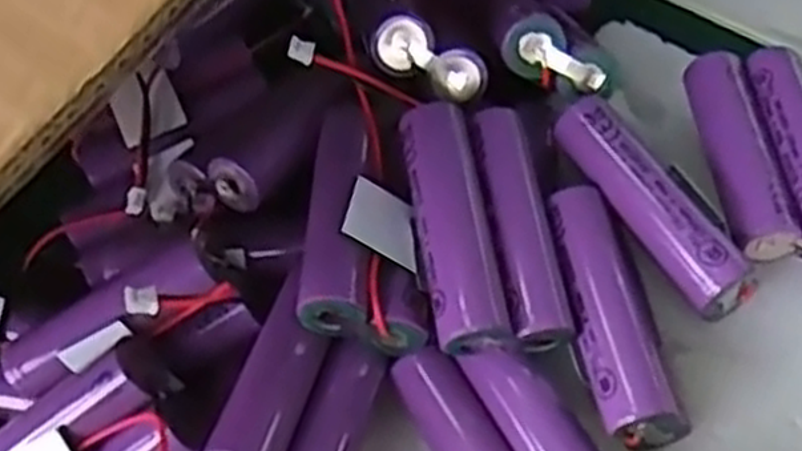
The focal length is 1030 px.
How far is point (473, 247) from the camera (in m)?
0.261
